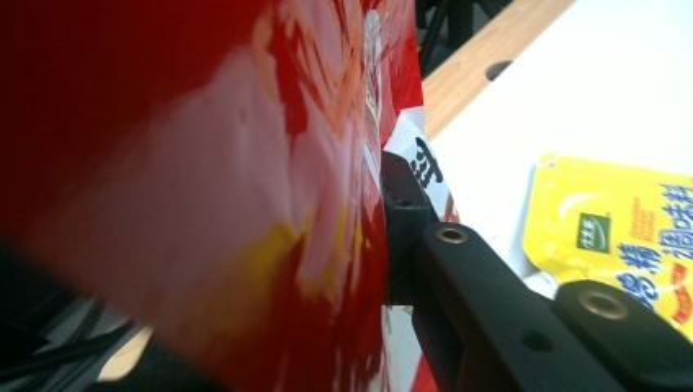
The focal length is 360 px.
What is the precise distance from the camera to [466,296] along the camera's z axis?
0.194 feet

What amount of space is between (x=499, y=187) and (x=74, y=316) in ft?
4.55

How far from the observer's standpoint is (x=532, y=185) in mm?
306

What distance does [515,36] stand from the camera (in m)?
0.47

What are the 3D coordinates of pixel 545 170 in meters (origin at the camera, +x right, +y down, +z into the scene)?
(0.167, -0.022, 0.298)

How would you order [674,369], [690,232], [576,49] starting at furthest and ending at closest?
[576,49] → [690,232] → [674,369]

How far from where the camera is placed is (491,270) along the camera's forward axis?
66mm

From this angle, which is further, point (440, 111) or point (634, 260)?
point (440, 111)

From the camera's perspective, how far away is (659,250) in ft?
0.76

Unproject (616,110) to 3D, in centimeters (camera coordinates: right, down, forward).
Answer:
(25.6, -8.2, 33.3)

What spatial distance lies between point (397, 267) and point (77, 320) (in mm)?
1434

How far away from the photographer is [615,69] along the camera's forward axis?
1.211ft

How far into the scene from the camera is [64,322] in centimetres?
114.6

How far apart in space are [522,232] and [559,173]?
6.1 centimetres

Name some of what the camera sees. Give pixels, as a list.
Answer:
- red pouch [203,188]

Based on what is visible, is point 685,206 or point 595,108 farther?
point 595,108

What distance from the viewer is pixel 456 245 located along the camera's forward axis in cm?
7.3

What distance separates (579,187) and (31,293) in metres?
1.44
